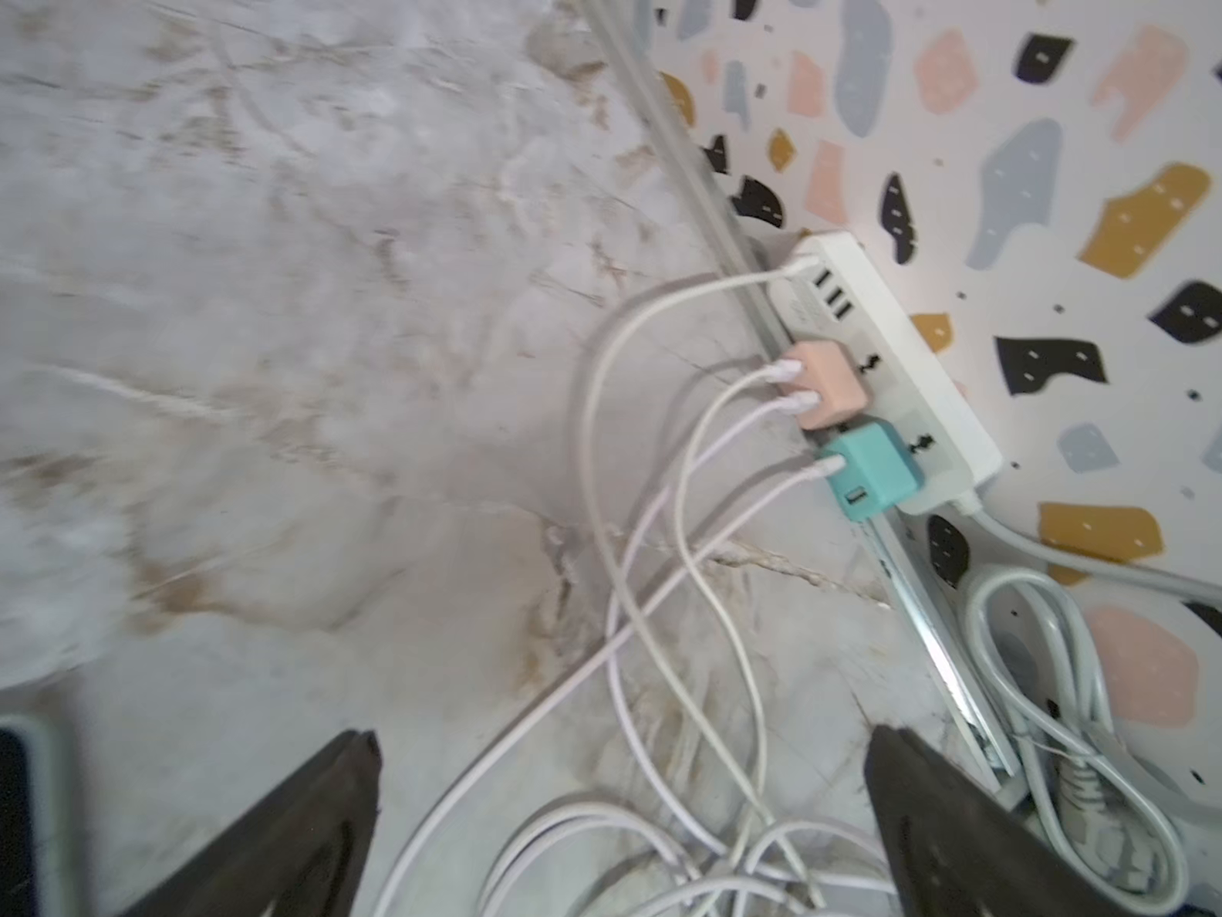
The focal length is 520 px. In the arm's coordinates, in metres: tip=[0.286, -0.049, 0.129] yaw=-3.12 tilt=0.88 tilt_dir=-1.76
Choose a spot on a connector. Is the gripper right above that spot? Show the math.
Connector: pixel (879, 477)
Going straight down, the gripper lands at: (558, 722)
Error right in the picture: about 0.156 m
Error up in the picture: about 0.105 m
Picture right, in the arm's axes = (cos(yaw), sin(yaw)) = (cos(-3.12), sin(-3.12)) = (-1.000, -0.022)
Picture up, in the arm's axes = (-sin(yaw), cos(yaw)) = (0.022, -1.000)
Move = error right * picture right + error up * picture up = 0.156 * (-1.000, -0.022) + 0.105 * (0.022, -1.000) = (-0.154, -0.108) m
Goal = tip + move = (0.286, -0.049) + (-0.154, -0.108) = (0.132, -0.157) m
Length of the move = sqrt((-0.154)^2 + (-0.108)^2) = 0.188 m
Lined up (within 0.02 m)? 0.188 >= 0.02, so no
